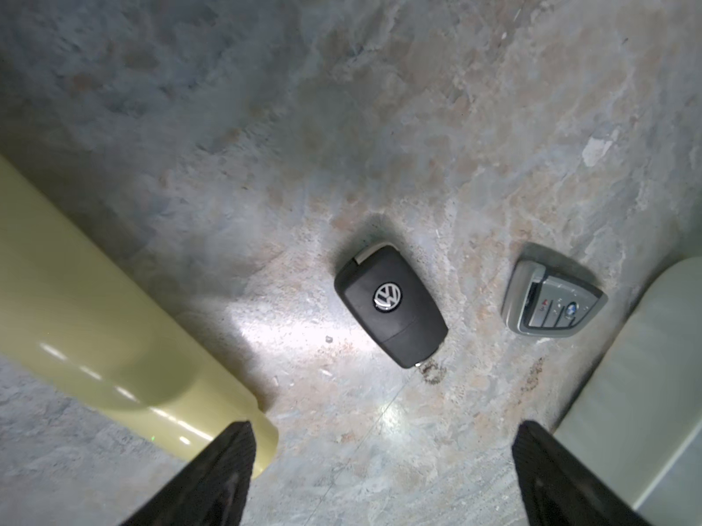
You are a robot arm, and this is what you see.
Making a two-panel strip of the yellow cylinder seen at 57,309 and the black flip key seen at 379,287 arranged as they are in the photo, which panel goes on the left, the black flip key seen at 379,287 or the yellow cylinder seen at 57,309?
The yellow cylinder
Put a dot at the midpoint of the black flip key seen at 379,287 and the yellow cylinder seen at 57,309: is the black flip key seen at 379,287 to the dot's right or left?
Right
